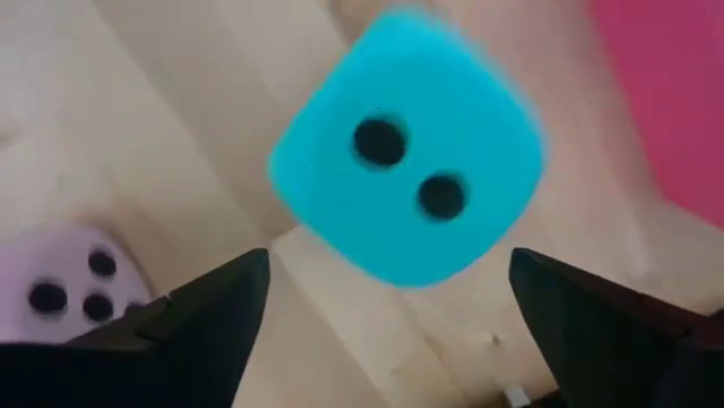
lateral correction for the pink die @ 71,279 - left
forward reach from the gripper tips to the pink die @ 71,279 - 3.6 cm
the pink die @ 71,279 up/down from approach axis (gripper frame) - 2.8 cm down
